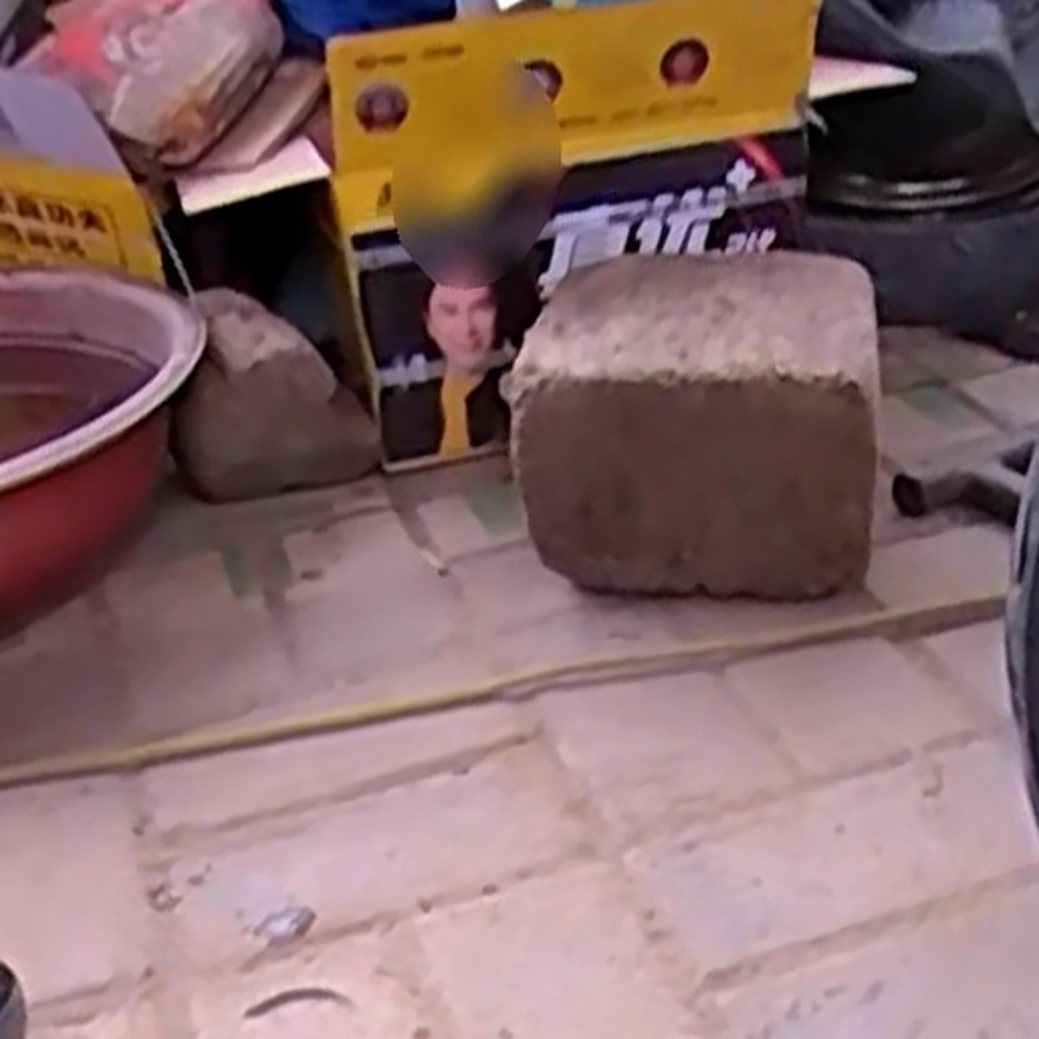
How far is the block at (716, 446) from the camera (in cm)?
89.0
